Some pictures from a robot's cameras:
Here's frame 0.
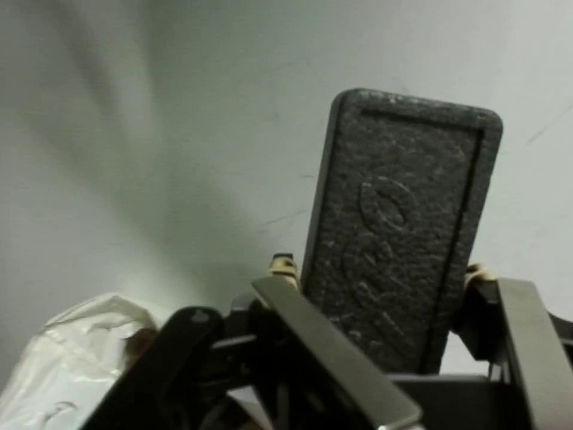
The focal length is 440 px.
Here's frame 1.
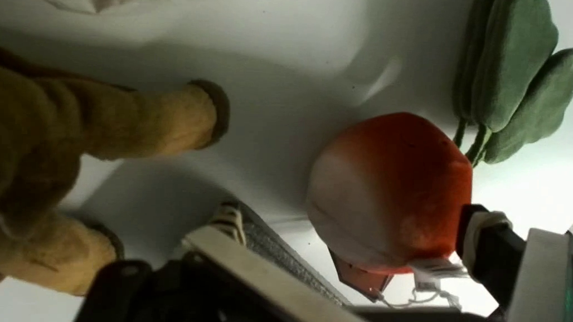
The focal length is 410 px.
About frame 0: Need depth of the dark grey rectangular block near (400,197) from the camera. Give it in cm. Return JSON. {"estimate_cm": 13.2}
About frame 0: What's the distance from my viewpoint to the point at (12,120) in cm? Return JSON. {"estimate_cm": 32.1}
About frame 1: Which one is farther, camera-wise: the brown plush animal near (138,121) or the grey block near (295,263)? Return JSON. {"estimate": "grey block"}
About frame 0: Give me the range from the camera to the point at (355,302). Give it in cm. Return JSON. {"estimate_cm": 13.7}
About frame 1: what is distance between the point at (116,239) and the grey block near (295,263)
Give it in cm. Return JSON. {"estimate_cm": 9.6}
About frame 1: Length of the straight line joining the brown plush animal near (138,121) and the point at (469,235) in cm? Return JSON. {"estimate_cm": 12.9}
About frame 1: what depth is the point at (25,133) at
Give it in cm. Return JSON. {"estimate_cm": 10.7}
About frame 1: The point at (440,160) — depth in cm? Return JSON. {"estimate_cm": 17.8}
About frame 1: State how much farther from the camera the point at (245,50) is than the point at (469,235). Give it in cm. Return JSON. {"estimate_cm": 4.5}
